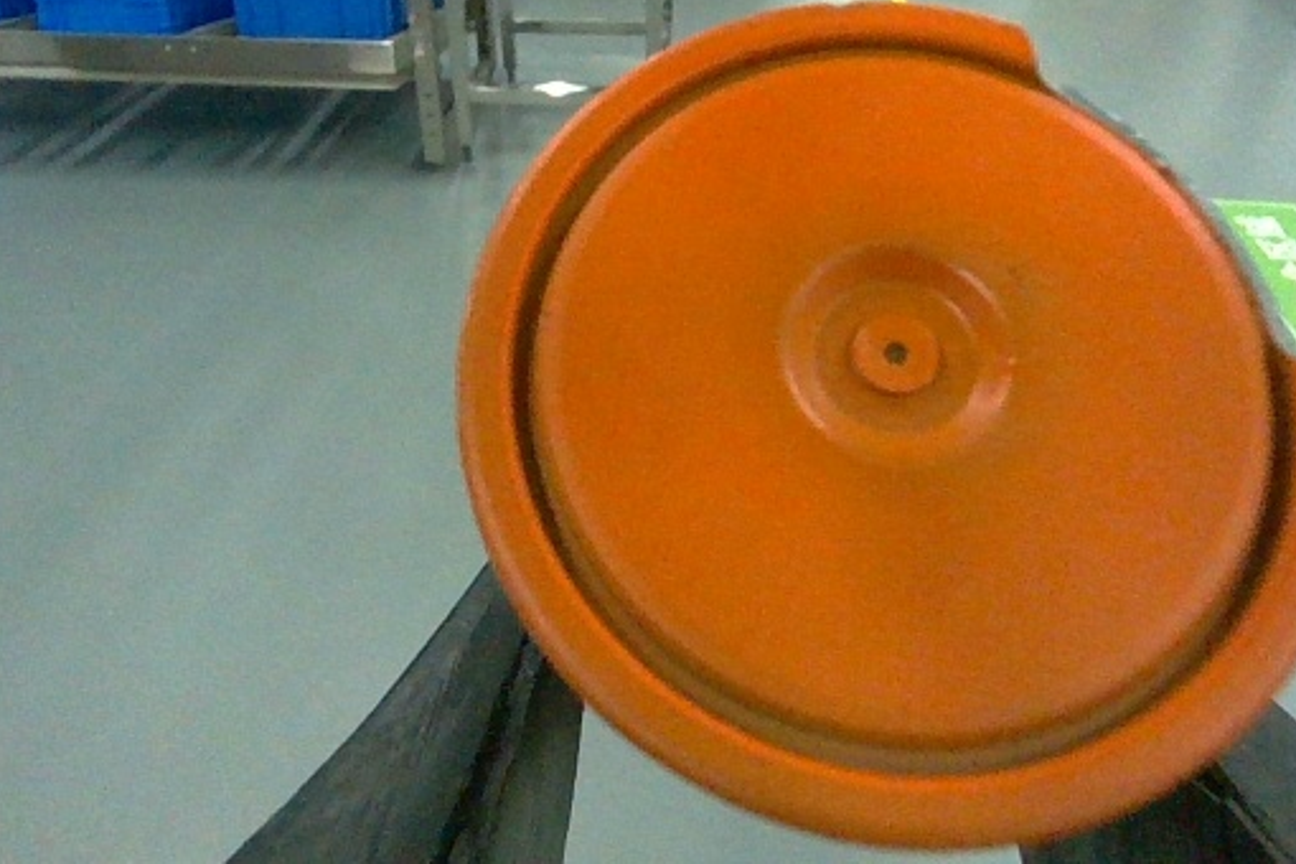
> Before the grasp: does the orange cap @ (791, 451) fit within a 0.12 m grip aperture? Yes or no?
yes
